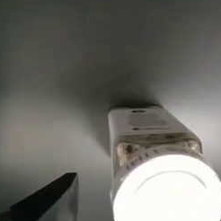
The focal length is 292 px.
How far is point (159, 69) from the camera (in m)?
0.206
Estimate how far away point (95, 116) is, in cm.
21.1
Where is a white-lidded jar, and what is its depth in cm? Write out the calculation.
Position in the image: (165, 193)
Opposite edges: (113, 182), (219, 178)
Span in the image = √((219 − 113)² + (182 − 178)²) = 106 px
True span ≈ 4.2 cm
Distance from the camera = focal length × true span ÷ span in the image = 292 × 4.2 ÷ 106 = 11.6 cm
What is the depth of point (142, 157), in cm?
11.5
